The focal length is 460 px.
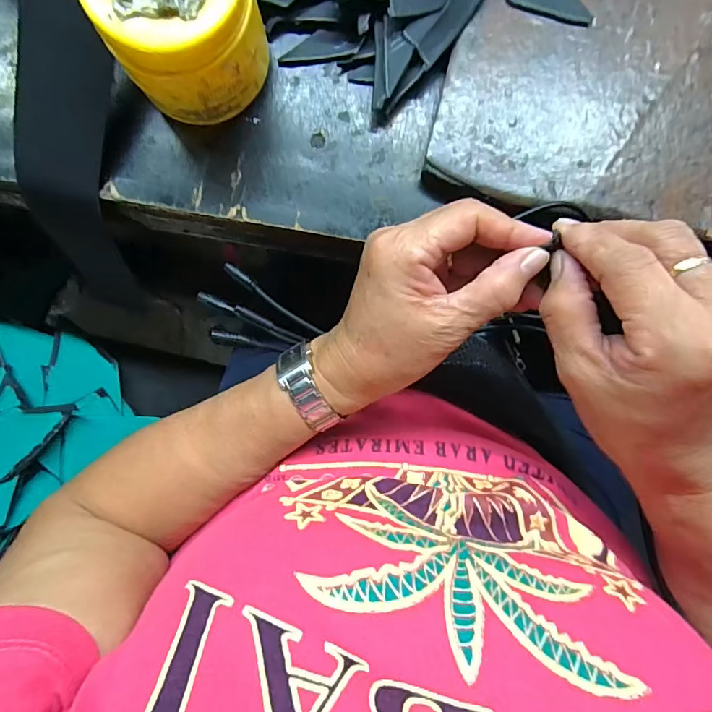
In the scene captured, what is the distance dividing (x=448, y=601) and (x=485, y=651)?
0.02m

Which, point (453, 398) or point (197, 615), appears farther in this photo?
point (453, 398)

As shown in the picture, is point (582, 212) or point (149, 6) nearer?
point (149, 6)

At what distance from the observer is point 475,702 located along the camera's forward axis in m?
0.16

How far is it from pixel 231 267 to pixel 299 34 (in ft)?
0.59

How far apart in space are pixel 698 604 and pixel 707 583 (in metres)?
0.02

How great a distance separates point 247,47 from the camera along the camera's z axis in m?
0.27

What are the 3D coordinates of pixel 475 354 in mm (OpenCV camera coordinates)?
(88, -2, 354)

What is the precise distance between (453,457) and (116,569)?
192 millimetres

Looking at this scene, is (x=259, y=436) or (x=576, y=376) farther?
(x=259, y=436)

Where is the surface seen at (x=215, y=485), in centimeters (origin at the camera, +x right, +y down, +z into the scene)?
(-8.6, 7.7, 27.5)

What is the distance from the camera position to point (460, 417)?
1.092 ft

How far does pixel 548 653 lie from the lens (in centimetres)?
17.6

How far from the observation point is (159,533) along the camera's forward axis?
0.27 metres

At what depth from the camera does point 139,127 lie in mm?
328

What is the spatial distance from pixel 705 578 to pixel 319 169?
1.060ft

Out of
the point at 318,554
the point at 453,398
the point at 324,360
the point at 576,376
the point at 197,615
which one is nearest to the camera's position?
the point at 197,615

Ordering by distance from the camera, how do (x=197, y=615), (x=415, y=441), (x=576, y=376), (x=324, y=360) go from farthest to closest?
1. (x=415, y=441)
2. (x=324, y=360)
3. (x=576, y=376)
4. (x=197, y=615)

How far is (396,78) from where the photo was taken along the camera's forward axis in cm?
30.5

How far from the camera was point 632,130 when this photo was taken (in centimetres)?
30.9

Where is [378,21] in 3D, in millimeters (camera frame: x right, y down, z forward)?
(15, -233, 308)

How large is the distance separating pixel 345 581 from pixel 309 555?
1.8cm

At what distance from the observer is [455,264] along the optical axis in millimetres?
252
